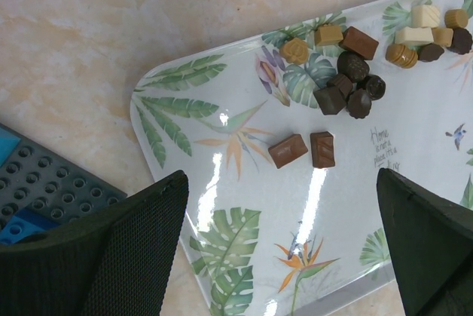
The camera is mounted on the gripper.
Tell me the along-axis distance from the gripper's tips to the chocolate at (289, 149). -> 0.113 meters
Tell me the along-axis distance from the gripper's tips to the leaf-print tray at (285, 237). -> 0.060 meters
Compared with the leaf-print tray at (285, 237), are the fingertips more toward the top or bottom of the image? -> top
